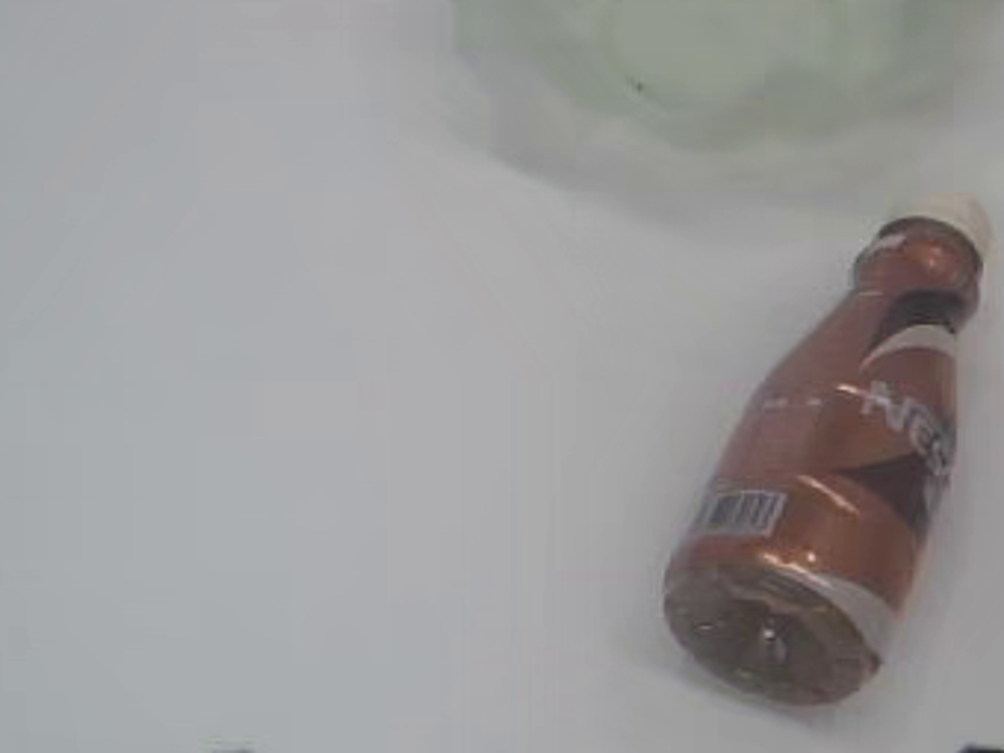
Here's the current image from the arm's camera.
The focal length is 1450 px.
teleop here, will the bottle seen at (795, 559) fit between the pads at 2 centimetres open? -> No.
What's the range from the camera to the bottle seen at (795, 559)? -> 34.2 centimetres.
